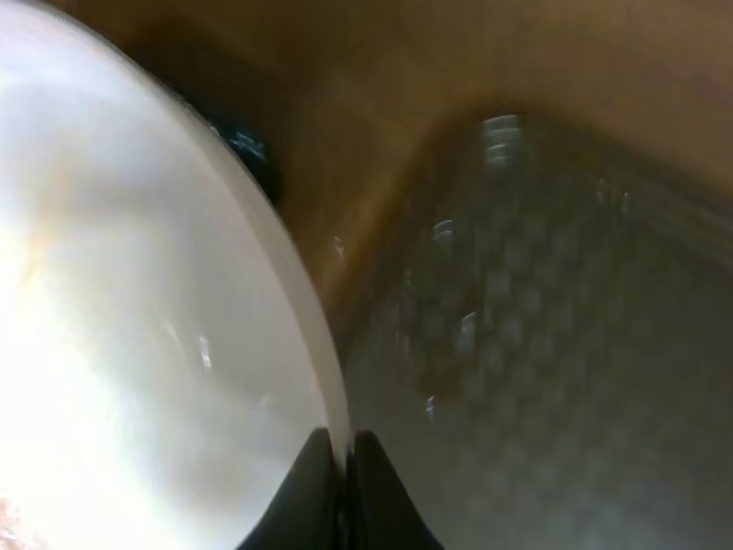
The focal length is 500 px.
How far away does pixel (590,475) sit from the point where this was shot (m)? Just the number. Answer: 0.258
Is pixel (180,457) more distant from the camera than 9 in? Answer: no
